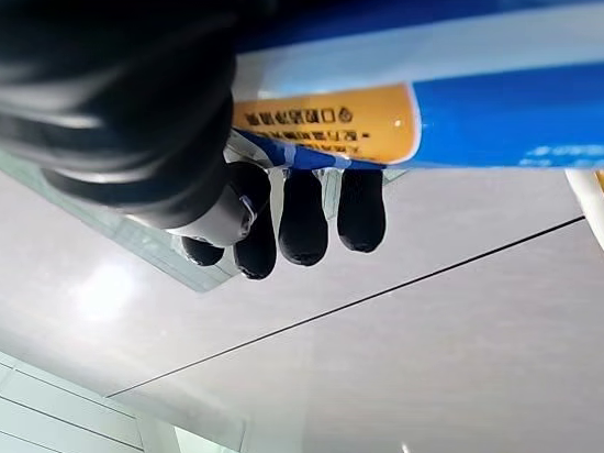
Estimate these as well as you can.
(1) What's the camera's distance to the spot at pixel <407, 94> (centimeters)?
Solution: About 6.3 centimeters.
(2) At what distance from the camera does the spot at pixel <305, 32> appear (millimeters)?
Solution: Close to 66 millimeters.
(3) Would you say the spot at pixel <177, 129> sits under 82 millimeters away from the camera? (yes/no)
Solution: Yes
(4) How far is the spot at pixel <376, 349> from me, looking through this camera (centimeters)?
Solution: I'd say 64.2 centimeters.
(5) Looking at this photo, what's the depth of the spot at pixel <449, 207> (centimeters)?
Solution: It's about 42.4 centimeters away.
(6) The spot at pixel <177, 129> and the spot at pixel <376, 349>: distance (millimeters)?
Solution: Best guess: 649 millimeters.
